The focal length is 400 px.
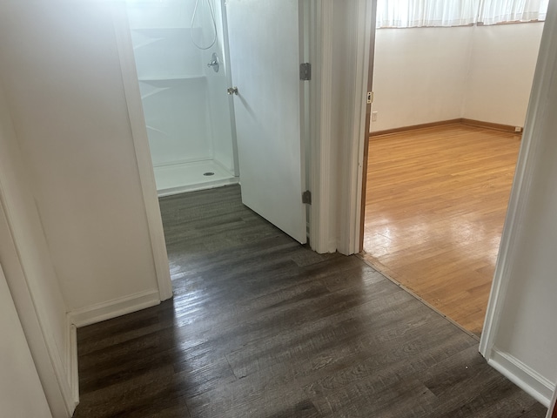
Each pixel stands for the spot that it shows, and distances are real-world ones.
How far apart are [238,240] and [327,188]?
0.73 metres

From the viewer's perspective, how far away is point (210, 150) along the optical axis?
14.9 feet

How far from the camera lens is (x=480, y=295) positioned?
1.99m

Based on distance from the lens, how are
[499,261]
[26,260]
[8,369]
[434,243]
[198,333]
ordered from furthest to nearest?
1. [434,243]
2. [198,333]
3. [499,261]
4. [26,260]
5. [8,369]

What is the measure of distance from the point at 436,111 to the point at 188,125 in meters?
3.65

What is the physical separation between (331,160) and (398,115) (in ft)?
12.3

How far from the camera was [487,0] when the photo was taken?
525cm

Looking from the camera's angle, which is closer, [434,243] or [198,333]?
[198,333]

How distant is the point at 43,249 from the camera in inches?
63.7

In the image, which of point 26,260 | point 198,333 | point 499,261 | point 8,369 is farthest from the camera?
point 198,333

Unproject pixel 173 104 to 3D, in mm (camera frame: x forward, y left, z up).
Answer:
(4273, 1129, 1120)

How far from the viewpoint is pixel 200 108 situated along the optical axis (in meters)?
4.38

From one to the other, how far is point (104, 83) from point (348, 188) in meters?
1.35

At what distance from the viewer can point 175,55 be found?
4.16 metres

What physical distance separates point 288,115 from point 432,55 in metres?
4.06

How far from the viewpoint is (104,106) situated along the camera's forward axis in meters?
1.63

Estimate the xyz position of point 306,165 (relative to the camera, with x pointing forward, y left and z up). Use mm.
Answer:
(2375, -169, 258)

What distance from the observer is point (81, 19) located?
1517 millimetres

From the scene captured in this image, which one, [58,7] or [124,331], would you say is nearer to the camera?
[58,7]

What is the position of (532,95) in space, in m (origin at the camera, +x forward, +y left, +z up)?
(1.23, -0.79, 0.35)

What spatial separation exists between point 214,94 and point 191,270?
94.0 inches

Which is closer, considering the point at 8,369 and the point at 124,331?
the point at 8,369

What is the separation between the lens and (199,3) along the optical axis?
392 cm
